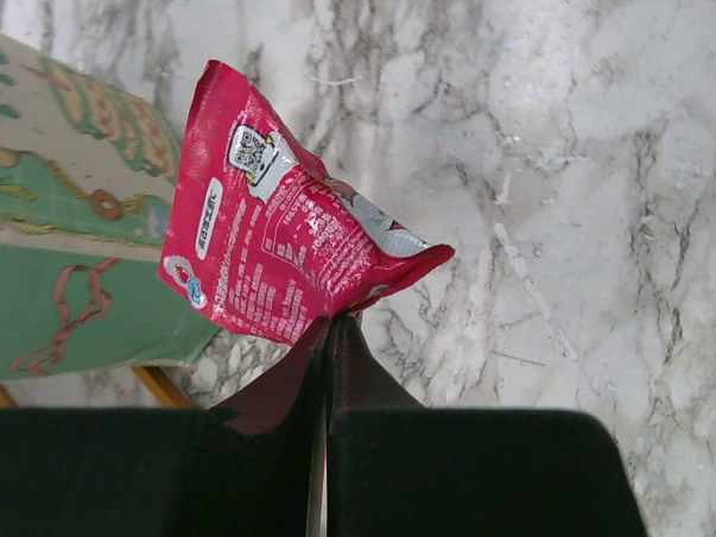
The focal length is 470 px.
Between the spot at (87,318) and the red snack packet located at (286,256), the one closer to the camera is the red snack packet located at (286,256).
Measured from the camera, the farther of the spot at (179,322) and the spot at (95,327) is the spot at (179,322).
Seen from the camera, the spot at (108,355) lies at a depth of 30 cm.
Relative to the camera, the spot at (507,228) sits at a depth of 28 cm.
distance from the spot at (95,327) to the red snack packet located at (286,256) is roughly 17 cm
Looking through the camera, the spot at (509,96) is about 28 cm away.
